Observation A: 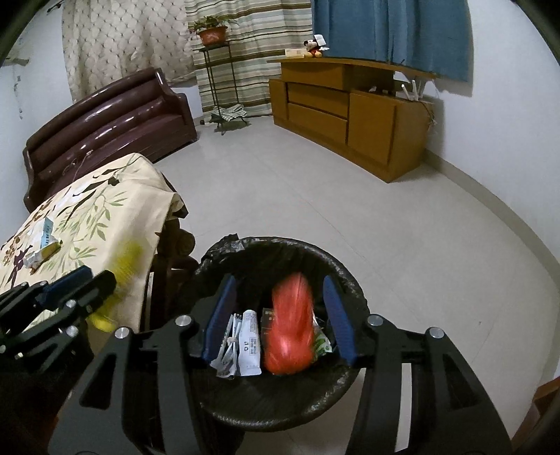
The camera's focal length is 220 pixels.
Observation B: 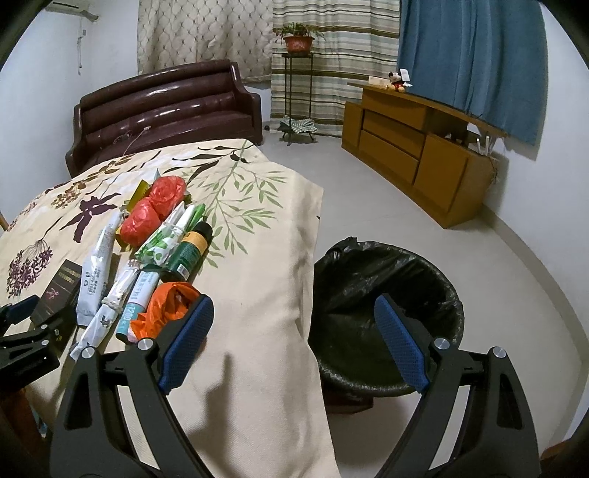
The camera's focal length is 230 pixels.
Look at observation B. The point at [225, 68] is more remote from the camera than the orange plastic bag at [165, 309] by 1.8 m.
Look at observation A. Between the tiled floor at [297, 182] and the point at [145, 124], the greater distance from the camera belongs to the point at [145, 124].
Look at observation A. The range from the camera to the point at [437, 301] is 0.6 m.
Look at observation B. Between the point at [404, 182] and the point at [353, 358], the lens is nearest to the point at [353, 358].
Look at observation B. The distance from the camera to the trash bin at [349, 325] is 0.4 m.
